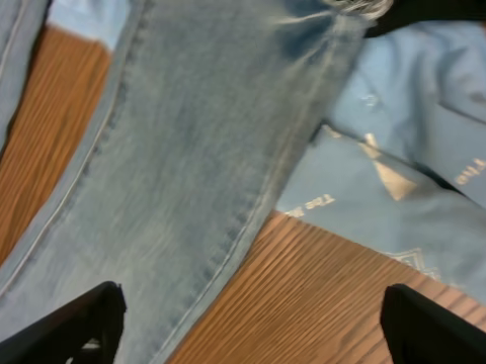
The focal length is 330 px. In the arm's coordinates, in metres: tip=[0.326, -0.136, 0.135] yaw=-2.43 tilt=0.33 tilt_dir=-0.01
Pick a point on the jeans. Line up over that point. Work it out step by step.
Jeans: pixel (229, 71)
Spot straight below the gripper: (300, 197)
Offset right in the image ≈ -0.043 m
Offset up in the image ≈ 0.076 m
Image right, in the arm's axes = (cos(yaw), sin(yaw)) = (cos(-2.43), sin(-2.43)) = (-0.757, -0.653)
Image up, in the arm's axes = (-sin(yaw), cos(yaw)) = (0.653, -0.757)
Move = offset right × image right + offset up × image up = -0.043 × (-0.757, -0.653) + 0.076 × (0.653, -0.757) = (0.082, -0.029) m
New position = tip + move = (0.326, -0.136) + (0.082, -0.029) = (0.408, -0.165) m
Distance to move = √(0.082² + (-0.029)²) = 0.087 m
Lined up to begin with (within 0.02 m)? 0.087 ≥ 0.02, so no
